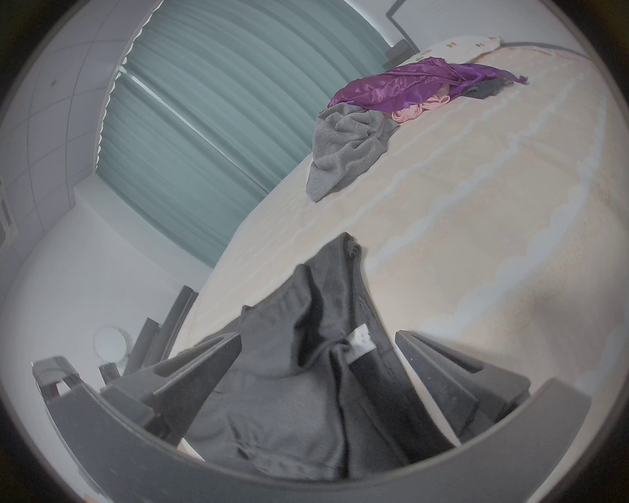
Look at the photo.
Input: From the camera's point of view, how much farther is the spot at (x=167, y=245) than the spot at (x=370, y=292)?
1. 7265 millimetres 2. 14348 millimetres 3. 3679 millimetres 4. 1863 millimetres
Output: 4
